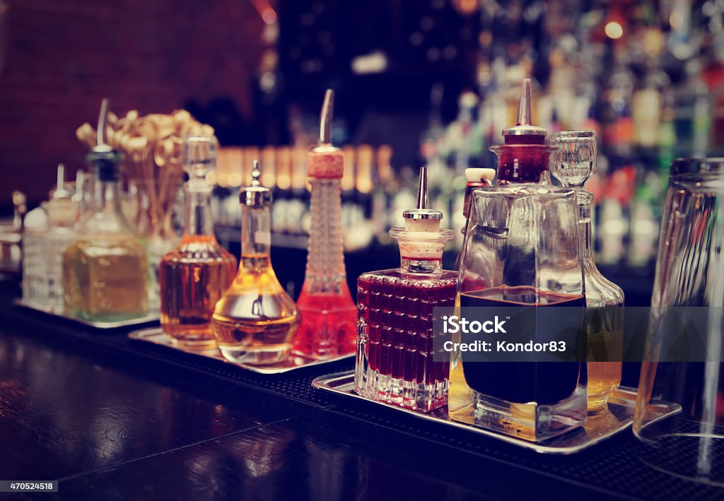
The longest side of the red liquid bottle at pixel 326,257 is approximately 22.7 cm.
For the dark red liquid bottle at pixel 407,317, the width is 6.6 cm.
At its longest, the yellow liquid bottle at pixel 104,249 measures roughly 21.7 cm.
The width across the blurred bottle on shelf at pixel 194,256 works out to 6.3 cm.
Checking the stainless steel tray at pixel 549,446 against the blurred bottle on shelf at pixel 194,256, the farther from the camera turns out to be the blurred bottle on shelf.
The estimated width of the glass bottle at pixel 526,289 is 8.2 cm.
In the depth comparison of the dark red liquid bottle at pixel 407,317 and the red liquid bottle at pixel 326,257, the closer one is the dark red liquid bottle.
